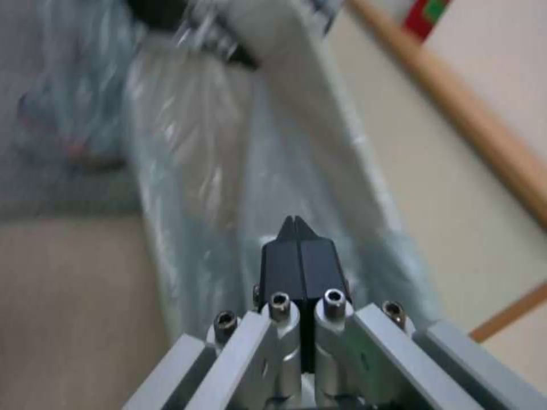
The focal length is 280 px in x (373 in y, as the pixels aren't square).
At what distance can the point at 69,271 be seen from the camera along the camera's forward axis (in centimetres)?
43.6

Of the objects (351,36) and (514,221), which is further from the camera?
(351,36)

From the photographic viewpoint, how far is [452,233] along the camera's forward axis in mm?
352

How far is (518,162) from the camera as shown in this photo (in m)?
0.30

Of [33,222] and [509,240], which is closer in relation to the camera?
[509,240]

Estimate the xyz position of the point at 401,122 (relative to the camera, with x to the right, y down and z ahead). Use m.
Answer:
(0.181, -0.089, 0.390)

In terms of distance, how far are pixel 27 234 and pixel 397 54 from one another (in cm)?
60.9

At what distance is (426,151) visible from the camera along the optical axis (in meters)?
0.37

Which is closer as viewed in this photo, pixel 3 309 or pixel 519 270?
pixel 519 270

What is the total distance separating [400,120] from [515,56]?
1.262ft

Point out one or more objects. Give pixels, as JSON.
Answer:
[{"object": "bag", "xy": [227, 171]}]

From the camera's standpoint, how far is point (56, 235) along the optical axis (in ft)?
1.46

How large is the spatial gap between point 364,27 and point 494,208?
10.31 inches

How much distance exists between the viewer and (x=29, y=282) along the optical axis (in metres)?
0.42

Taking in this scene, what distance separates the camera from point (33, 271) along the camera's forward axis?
1.392ft

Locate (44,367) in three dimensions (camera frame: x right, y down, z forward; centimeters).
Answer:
(-31.9, 16.8, 37.7)

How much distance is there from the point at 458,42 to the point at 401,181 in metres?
0.43

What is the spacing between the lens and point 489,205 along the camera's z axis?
319 millimetres
